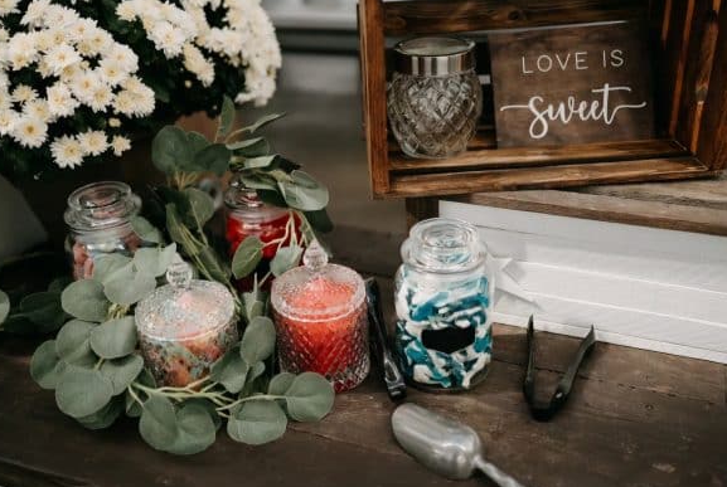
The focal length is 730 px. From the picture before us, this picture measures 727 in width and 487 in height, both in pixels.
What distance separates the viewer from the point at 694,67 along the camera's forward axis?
1.00 metres

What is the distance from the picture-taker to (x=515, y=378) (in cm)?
99

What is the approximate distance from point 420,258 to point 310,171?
127cm

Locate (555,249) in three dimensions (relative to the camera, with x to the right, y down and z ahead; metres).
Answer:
(0.27, 0.01, 1.03)

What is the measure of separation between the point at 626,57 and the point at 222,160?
1.99 ft

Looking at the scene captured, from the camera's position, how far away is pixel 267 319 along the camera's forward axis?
0.92 m

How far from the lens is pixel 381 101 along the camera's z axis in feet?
3.13

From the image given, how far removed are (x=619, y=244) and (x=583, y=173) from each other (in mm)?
110

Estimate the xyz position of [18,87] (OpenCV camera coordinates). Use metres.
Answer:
(-0.47, -0.21, 1.00)

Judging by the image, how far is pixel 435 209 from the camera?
106 cm

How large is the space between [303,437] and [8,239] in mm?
759

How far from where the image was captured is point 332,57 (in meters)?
3.59

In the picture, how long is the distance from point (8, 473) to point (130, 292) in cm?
26

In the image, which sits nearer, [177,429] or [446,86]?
[177,429]

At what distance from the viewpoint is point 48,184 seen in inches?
46.7

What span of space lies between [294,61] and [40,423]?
2.83m

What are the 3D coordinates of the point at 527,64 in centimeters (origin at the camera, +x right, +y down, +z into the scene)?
(24, -26, 108)

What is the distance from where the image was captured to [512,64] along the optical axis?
108cm

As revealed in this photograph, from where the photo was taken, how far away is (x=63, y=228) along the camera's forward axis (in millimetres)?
1261

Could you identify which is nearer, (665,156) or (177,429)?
(177,429)
